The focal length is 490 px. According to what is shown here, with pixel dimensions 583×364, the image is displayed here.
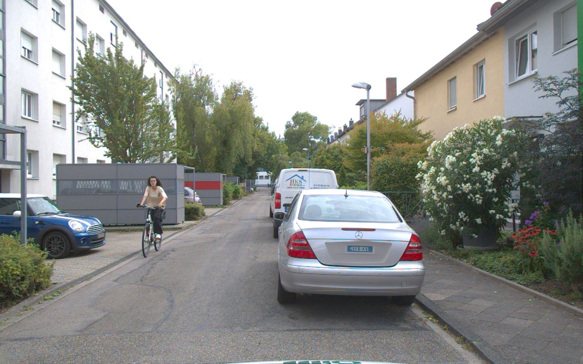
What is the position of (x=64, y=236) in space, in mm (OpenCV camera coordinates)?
(-5281, 1240, 11160)

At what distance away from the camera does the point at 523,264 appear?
24.7ft

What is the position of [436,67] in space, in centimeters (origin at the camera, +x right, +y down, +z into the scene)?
(564, -427, 1972)

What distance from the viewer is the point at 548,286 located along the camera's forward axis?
6609mm

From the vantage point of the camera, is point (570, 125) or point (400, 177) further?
point (400, 177)

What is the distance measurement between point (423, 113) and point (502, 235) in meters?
12.6

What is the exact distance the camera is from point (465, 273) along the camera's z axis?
7982mm

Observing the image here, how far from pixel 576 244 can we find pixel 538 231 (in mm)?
1614

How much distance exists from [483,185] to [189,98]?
139 ft

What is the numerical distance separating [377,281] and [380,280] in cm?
4

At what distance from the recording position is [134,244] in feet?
44.9

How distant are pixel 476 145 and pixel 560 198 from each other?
8.25ft

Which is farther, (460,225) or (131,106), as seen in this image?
(131,106)

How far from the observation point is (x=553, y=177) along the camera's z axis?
25.3 feet

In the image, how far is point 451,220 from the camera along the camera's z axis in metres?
9.77

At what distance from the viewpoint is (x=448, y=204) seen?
9.37 metres

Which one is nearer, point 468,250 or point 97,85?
point 468,250

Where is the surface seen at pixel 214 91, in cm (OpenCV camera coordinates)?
(-840, -856, 5021)

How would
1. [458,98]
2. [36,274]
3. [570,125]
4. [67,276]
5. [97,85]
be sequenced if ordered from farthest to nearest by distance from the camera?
[97,85], [458,98], [67,276], [570,125], [36,274]

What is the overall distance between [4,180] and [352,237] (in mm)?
22008

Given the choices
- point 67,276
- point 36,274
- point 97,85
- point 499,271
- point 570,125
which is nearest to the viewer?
point 36,274

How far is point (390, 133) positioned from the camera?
1881cm

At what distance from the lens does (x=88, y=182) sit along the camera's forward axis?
1864cm
